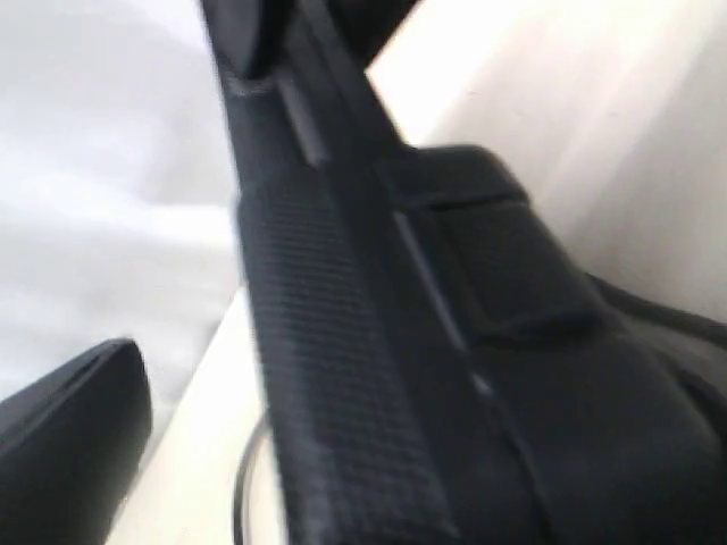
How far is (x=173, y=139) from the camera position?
453 millimetres

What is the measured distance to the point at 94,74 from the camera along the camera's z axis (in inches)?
16.20

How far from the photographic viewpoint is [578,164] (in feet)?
0.884

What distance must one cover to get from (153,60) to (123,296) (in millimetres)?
199

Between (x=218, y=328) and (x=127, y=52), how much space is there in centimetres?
25.6

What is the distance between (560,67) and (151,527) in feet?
1.756

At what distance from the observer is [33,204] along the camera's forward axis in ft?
1.398

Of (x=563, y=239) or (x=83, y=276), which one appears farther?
(x=83, y=276)

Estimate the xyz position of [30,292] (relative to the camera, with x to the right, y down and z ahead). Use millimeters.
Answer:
(-263, 36, 450)

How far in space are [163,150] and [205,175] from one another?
0.130 feet

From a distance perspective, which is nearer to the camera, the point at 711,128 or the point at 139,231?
the point at 711,128

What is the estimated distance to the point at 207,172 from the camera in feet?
1.562

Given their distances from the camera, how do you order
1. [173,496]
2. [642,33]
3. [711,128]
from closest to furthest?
[711,128] < [642,33] < [173,496]

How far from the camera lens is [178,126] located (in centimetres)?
45.1

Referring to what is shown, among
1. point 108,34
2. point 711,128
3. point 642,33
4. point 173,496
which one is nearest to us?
point 711,128

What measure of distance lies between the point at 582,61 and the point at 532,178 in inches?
2.55

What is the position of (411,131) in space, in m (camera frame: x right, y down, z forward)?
(0.036, -0.083, 0.401)

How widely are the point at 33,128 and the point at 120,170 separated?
0.065 metres

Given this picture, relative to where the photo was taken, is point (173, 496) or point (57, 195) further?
point (173, 496)

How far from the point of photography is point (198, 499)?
48.3 centimetres

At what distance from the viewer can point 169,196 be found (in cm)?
47.0

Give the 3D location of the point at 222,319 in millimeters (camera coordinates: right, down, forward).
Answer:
(-133, 69, 537)

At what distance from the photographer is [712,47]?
9.18 inches
